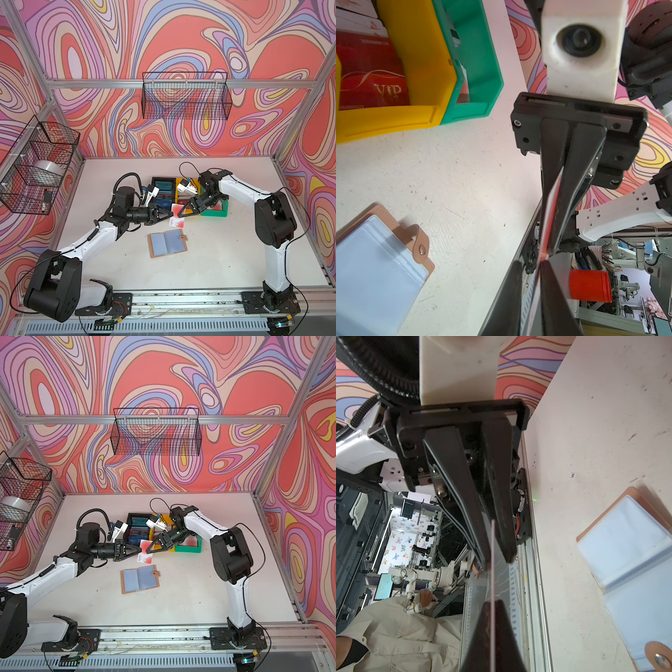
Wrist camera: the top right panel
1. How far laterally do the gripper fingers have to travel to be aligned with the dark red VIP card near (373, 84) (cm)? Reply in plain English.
The arm's lateral step to align the jaws with the dark red VIP card near (373, 84) is 16.0 cm left.
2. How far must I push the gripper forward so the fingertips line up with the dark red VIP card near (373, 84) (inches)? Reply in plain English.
Moving straight along its axis, the tool tip reaches the level of the dark red VIP card near (373, 84) after 5.9 in.
